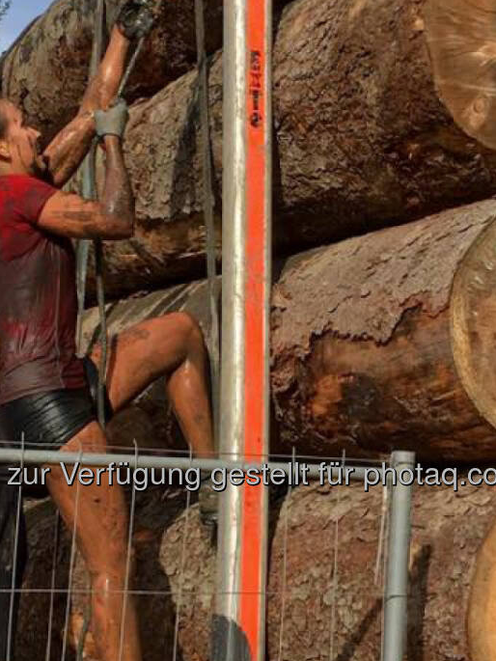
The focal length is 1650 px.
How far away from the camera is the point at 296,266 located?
521 cm

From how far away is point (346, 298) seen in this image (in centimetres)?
467

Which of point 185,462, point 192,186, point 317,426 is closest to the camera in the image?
point 185,462

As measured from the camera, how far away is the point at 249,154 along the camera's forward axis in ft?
16.0

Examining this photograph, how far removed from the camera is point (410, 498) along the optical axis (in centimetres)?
370

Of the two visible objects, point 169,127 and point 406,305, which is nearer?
point 406,305

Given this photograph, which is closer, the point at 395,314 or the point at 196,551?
the point at 395,314

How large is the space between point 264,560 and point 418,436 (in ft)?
2.00

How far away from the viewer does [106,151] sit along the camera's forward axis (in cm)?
482

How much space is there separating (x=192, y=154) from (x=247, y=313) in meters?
1.10

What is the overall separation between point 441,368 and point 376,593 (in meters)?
0.65

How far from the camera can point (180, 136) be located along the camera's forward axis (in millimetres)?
5832

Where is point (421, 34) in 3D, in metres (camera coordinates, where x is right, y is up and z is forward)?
(0.45, 0.78, 4.36)

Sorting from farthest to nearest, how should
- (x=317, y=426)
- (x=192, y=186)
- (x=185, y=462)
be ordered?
(x=192, y=186) > (x=317, y=426) > (x=185, y=462)

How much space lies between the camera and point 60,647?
19.2 ft

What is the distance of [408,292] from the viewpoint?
4.34m

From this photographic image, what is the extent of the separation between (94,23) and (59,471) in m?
2.59

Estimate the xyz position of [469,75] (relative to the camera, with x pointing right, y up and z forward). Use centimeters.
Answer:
(58, 67, 435)

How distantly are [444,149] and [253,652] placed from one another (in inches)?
59.3

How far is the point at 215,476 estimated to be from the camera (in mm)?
4564

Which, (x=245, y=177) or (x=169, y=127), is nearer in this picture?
(x=245, y=177)

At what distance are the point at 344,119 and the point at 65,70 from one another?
268 cm

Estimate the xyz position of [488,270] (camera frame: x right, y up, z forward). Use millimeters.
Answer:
(615, 153, 4222)
